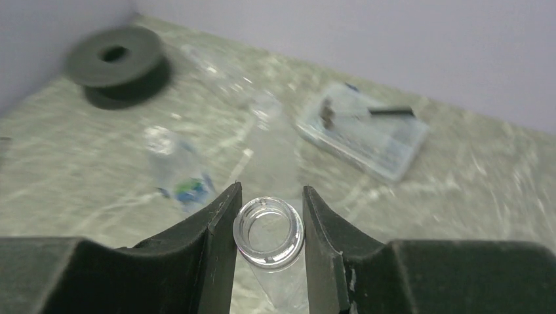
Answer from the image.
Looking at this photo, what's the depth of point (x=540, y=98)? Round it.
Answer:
51 cm
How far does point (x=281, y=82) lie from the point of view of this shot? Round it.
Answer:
63 cm
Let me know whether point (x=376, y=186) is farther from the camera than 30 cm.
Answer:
Yes
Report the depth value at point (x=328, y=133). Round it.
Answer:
50 cm
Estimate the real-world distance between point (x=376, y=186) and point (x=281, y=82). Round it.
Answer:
31 cm
